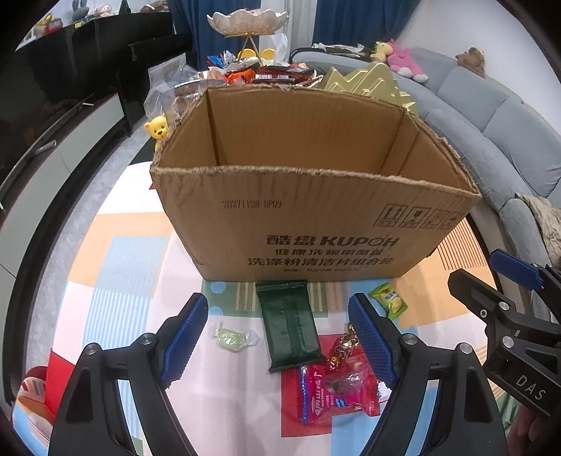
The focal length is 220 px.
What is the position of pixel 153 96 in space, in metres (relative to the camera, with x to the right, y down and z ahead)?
(-0.253, -0.286, 0.312)

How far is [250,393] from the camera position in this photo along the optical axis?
15.8 centimetres

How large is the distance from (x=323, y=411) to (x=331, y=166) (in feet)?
0.899

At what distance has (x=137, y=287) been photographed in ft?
0.684

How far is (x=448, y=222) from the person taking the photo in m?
0.130

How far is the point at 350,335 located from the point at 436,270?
168 millimetres

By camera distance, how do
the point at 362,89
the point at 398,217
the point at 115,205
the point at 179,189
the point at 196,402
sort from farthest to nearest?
the point at 115,205 → the point at 362,89 → the point at 196,402 → the point at 398,217 → the point at 179,189

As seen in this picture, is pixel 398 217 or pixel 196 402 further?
pixel 196 402

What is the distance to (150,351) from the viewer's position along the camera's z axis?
6.4 cm

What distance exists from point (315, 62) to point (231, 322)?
6.000ft

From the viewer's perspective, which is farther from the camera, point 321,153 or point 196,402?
point 321,153

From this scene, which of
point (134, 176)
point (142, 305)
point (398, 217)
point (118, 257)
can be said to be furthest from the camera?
point (134, 176)

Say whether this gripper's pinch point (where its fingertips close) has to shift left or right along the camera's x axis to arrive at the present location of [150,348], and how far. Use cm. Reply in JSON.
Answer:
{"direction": "left", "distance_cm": 4.9}

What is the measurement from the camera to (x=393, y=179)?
10.1 centimetres

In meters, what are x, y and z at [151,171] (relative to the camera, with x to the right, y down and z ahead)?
(-0.066, -0.035, 0.096)

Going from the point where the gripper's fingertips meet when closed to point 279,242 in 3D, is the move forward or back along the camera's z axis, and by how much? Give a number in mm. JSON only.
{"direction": "forward", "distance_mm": 20}

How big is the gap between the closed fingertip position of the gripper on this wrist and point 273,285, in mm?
86

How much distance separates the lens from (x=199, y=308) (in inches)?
4.02

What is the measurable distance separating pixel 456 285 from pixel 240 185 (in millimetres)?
141

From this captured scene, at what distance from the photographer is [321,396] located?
0.137 metres

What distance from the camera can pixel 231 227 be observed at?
135 millimetres

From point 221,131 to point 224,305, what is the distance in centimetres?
19.0

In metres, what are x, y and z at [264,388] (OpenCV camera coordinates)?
(-0.013, 0.137, 0.162)

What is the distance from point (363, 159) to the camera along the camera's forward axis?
0.253 m

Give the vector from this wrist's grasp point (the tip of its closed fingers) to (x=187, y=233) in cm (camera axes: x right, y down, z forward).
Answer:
(-6.2, -3.8, 0.9)

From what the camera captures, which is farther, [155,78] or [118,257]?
[155,78]

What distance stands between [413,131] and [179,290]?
1.027 ft
